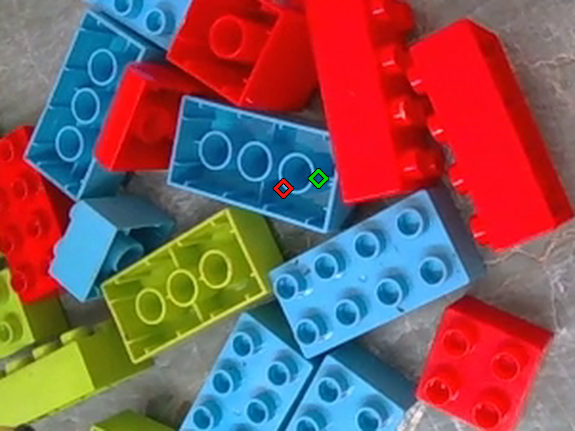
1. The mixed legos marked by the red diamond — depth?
10.0 inches.
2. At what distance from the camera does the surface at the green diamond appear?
9.4 inches.
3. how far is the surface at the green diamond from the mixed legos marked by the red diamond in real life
0.7 inches.
